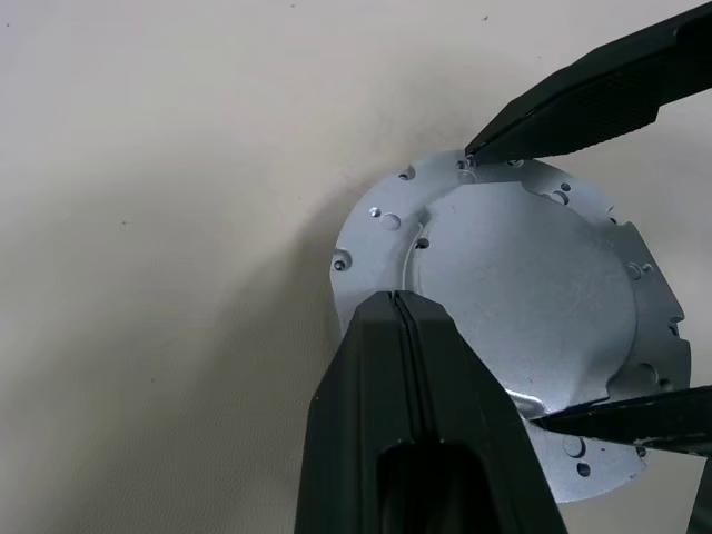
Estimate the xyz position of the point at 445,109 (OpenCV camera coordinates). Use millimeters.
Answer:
(37, -66, 179)

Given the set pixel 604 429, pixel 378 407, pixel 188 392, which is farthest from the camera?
pixel 188 392

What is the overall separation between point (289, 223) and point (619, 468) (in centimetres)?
11.3

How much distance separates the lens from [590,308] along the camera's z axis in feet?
0.37

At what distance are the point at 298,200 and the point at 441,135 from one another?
65 millimetres

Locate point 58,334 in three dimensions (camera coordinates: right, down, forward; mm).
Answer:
(-84, 18, 121)

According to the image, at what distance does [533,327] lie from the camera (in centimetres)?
10.7

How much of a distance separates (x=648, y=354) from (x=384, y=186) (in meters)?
0.09

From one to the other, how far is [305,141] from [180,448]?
0.11 meters

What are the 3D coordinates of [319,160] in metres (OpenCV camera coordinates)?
(-0.013, -0.040, 0.159)

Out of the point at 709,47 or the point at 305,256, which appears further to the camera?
the point at 305,256

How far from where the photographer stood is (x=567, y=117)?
11.6 centimetres

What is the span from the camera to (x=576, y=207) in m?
0.14

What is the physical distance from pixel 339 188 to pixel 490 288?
0.07 meters

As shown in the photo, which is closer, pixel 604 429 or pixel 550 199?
pixel 604 429

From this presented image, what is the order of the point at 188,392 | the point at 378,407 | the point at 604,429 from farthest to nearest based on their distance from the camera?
the point at 188,392
the point at 604,429
the point at 378,407

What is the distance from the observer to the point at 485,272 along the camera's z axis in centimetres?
11.3

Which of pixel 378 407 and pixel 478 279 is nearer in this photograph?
pixel 378 407

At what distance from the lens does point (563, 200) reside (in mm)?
137

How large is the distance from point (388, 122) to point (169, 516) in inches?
5.84

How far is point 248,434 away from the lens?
11.6cm

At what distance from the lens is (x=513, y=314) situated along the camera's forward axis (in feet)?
0.36

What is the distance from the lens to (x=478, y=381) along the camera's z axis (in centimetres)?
6.8
